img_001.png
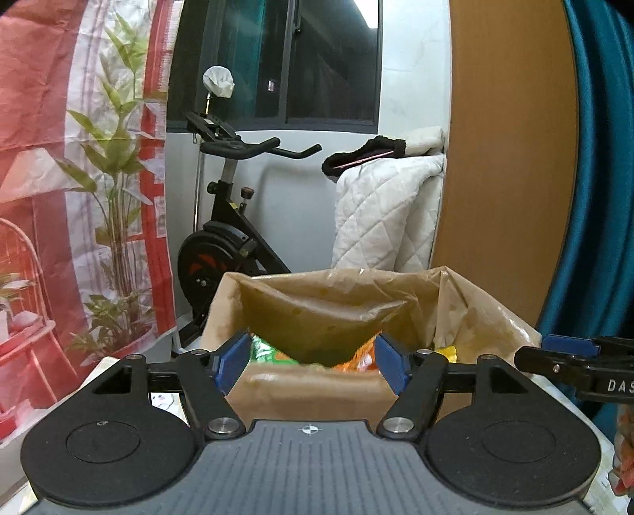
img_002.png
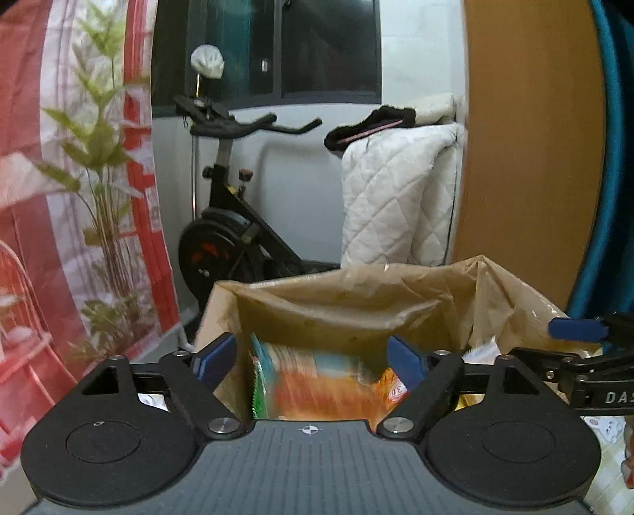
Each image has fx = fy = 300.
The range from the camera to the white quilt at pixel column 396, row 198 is 67.1 cm.
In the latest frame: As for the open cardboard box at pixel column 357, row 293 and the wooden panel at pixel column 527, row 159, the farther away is the wooden panel.
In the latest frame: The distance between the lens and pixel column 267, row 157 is 127.8 cm.
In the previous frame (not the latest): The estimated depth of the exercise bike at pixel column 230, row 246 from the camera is 117.5 cm.
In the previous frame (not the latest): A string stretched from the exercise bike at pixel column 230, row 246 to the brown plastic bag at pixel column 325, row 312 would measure 89.2 cm.
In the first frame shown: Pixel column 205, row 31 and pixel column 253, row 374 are 199.2 cm apart.
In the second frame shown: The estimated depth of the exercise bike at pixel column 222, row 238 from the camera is 112.2 cm.
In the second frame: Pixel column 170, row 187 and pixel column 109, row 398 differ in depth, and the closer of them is pixel column 109, row 398.
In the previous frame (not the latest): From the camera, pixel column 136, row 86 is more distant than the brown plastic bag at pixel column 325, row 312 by 31.0 cm.
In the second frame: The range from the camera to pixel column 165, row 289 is 96.1 cm.
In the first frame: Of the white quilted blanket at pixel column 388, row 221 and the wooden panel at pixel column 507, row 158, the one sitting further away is the white quilted blanket.
